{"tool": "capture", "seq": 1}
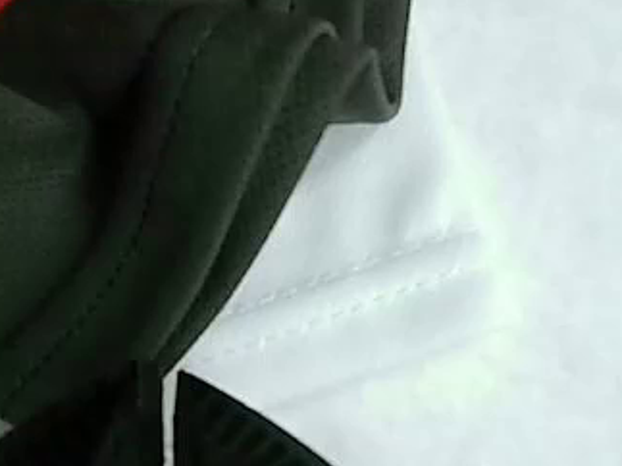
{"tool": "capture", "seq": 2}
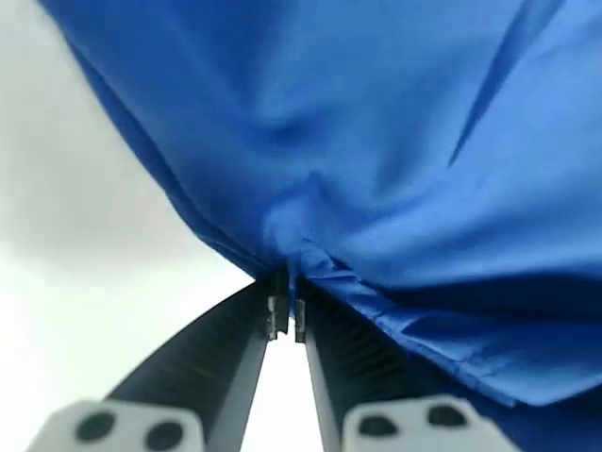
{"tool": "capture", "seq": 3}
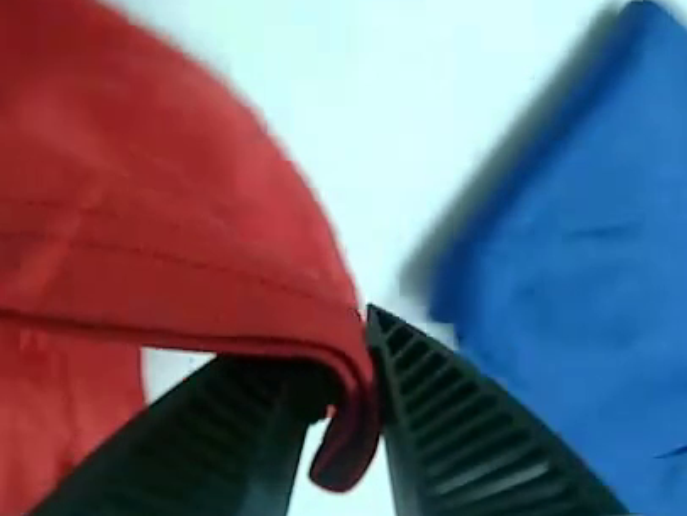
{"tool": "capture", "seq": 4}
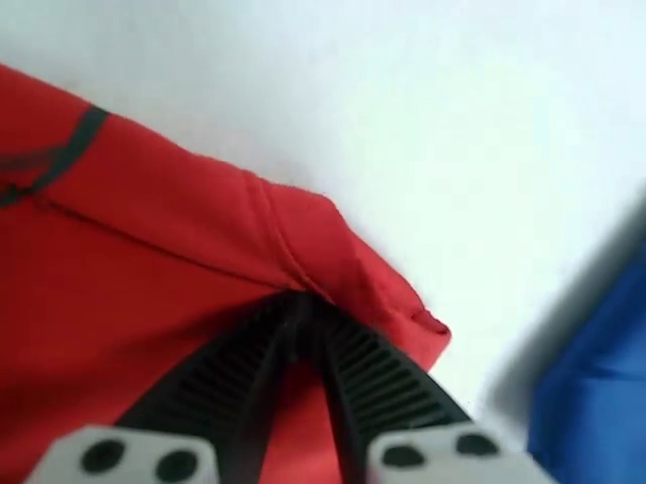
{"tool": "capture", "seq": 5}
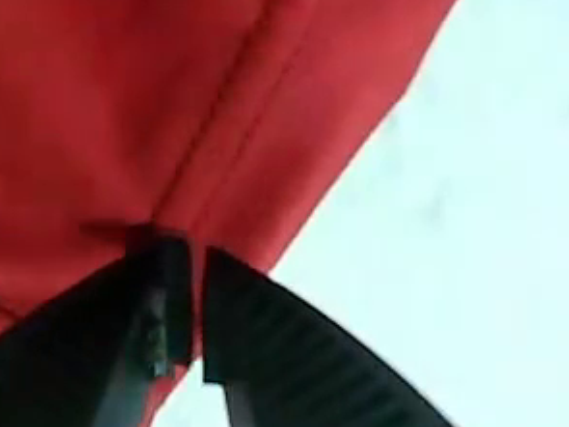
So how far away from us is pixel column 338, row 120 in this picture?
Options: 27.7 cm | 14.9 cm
14.9 cm
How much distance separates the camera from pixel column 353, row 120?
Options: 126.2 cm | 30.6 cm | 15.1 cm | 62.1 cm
15.1 cm
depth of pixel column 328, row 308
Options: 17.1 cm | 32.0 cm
17.1 cm
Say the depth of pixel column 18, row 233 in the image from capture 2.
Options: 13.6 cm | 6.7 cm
13.6 cm
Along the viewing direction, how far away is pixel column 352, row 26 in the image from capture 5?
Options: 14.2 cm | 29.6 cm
14.2 cm
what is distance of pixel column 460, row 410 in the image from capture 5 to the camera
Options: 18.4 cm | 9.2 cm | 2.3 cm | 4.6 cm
18.4 cm
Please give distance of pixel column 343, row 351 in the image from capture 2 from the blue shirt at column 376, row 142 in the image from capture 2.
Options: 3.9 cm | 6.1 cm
6.1 cm
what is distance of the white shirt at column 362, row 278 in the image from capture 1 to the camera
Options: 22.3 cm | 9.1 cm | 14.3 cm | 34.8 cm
14.3 cm
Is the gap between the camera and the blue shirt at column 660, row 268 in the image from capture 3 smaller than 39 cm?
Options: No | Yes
Yes
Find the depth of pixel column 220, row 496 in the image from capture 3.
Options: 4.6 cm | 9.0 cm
9.0 cm
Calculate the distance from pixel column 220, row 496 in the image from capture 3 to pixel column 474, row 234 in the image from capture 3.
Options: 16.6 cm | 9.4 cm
16.6 cm
